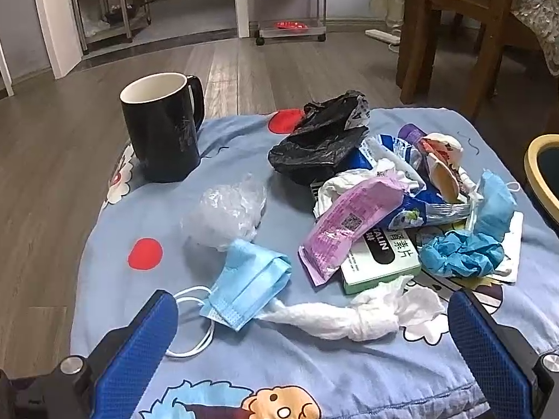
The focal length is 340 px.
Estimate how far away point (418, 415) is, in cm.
19.7
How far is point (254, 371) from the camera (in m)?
0.224
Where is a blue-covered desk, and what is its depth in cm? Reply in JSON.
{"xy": [345, 370], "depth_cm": 22.5}
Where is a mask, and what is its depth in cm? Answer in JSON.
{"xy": [245, 285], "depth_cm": 24.4}
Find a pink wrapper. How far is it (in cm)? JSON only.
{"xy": [350, 222], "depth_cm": 28.4}
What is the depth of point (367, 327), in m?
0.231
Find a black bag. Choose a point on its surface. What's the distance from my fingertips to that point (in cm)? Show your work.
Where the fingertips would meet: pixel (312, 290), depth: about 13.1 cm
Black bag: pixel (323, 140), depth: about 34.8 cm
Ahead = object depth - fingertip depth = 34.8 - 13.1 = 21.7 cm
Right of the fingertips: about 1.1 cm
Down from the fingertips: about -10.0 cm
Distance = sqrt(ahead^2 + right^2 + down^2) = sqrt(21.7^2 + 1.1^2 + (-10.0)^2) = 23.9 cm
